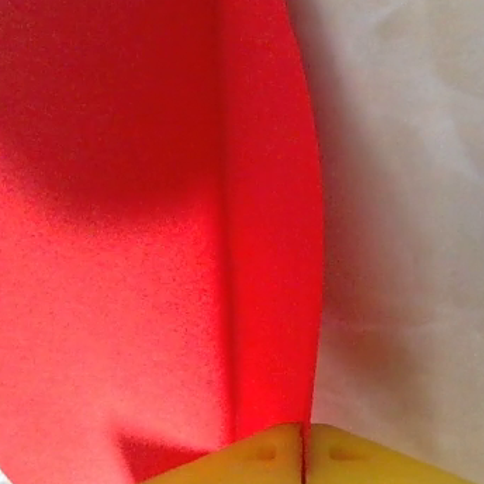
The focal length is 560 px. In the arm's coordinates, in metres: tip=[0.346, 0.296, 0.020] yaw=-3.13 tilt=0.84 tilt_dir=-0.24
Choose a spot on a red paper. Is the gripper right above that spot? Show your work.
Red paper: pixel (85, 194)
Going straight down, the gripper lands at: (336, 433)
Gap right in the image ~ -0.044 m
Gap up in the image ~ 0.041 m
Image right, in the arm's axes = (cos(yaw), sin(yaw)) = (cos(-3.13), sin(-3.13)) = (-1.000, -0.012)
Image up, in the arm's axes = (-sin(yaw), cos(yaw)) = (0.012, -1.000)
Move = gap right * image right + gap up * image up = -0.044 * (-1.000, -0.012) + 0.041 * (0.012, -1.000) = (0.044, -0.040) m
Goal = tip + move = (0.346, 0.296) + (0.044, -0.040) = (0.390, 0.256) m
Distance to move = sqrt(0.044**2 + (-0.040)**2) = 0.059 m
Lined up (within 0.02 m)? 0.059 >= 0.02, so no
